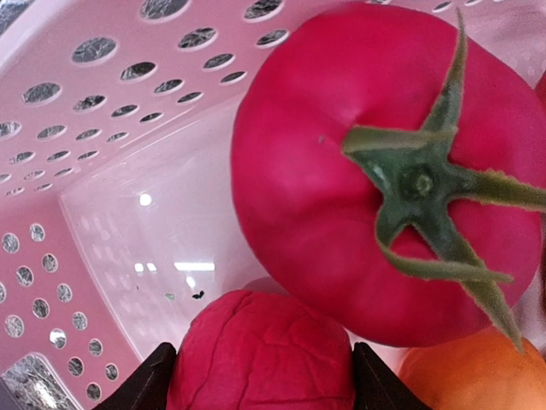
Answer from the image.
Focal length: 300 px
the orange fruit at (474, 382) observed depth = 0.072 m
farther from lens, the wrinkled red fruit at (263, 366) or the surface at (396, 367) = the surface at (396, 367)
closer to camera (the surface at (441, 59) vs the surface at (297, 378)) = the surface at (441, 59)
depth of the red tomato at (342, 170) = 0.050 m
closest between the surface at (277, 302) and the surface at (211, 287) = the surface at (277, 302)
